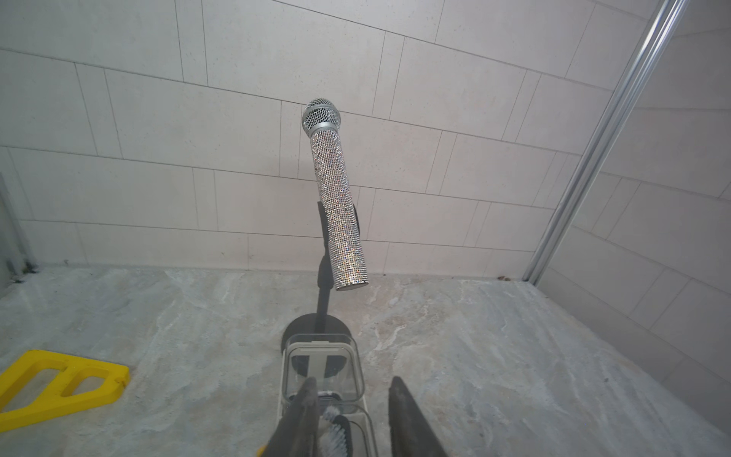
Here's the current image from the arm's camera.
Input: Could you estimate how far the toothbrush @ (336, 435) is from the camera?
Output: 128 mm
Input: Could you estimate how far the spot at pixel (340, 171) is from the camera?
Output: 297 mm
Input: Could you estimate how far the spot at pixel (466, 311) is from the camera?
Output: 539 mm
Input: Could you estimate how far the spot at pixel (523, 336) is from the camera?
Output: 502 mm
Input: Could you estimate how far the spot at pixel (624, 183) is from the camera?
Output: 556 mm
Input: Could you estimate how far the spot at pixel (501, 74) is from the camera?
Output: 503 mm
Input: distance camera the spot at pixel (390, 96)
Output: 482 mm
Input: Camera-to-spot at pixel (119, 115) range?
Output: 417 mm
